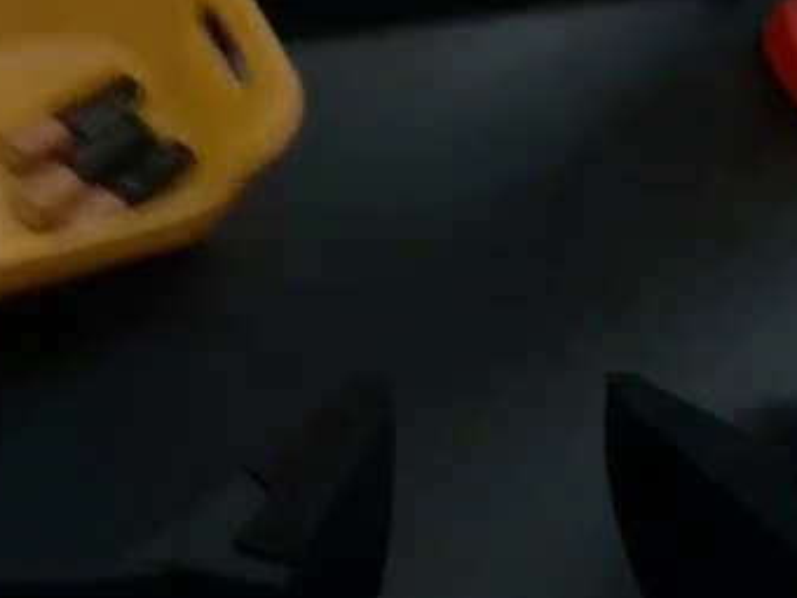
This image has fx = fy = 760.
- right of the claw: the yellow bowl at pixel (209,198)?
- No.
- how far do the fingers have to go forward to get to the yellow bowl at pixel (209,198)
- 10.8 centimeters in the pointing direction.
